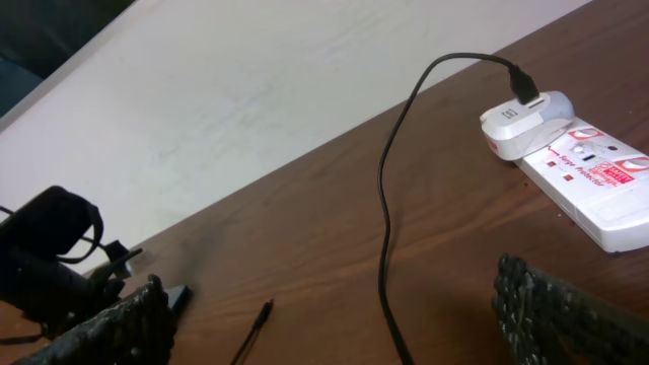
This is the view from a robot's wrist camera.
In this image, is the white red-marked power strip less than 10 cm from the tips of the fingers? Return a boolean.
false
